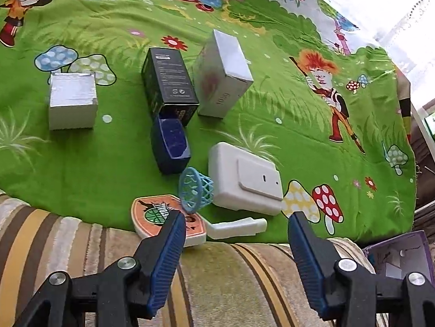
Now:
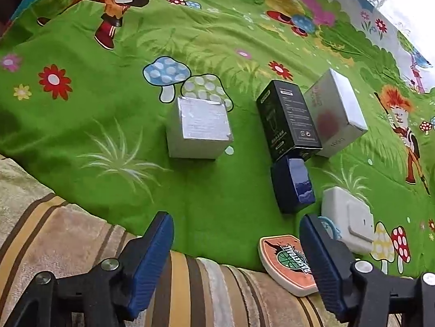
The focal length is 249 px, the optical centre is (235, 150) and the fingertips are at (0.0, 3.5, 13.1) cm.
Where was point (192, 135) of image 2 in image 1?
[59, 104]
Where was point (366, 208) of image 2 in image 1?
[269, 164]
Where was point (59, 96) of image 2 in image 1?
out of view
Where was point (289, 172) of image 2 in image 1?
[160, 130]
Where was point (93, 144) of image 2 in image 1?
out of view
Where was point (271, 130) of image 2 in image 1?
[150, 95]
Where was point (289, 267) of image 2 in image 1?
[154, 222]
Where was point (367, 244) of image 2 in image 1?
[273, 202]
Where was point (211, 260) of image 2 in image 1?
[78, 218]
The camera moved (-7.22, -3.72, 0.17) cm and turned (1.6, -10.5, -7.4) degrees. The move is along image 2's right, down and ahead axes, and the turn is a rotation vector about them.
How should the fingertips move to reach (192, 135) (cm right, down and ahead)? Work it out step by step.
In image 1: (59, 104)
Lens distortion: too large to triangulate
Depth by eye ≈ 18.1 cm
Right of the camera = (x − centre x) × depth ÷ focal length = (192 − 235) × 18.1 ÷ 249 = -3.1 cm
Down from the camera = (y − centre y) × depth ÷ focal length = (135 − 150) × 18.1 ÷ 249 = -1.1 cm
Offset = (right, down, depth) − fingertips = (-3.1, -1.1, 18.1) − (0.0, 3.5, 13.1) = (-3.1, -4.6, 5.0) cm
Between the fingers? no
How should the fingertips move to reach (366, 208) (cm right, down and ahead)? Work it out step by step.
In image 1: (269, 164)
Lens distortion: too large to triangulate
Depth by eye ≈ 25.9 cm
Right of the camera ≈ 15.6 cm
Down from the camera ≈ 6.8 cm
Offset = (right, down, depth) − fingertips = (15.6, 6.8, 25.9) − (0.0, 3.5, 13.1) = (15.6, 3.3, 12.8) cm
Between the fingers? no
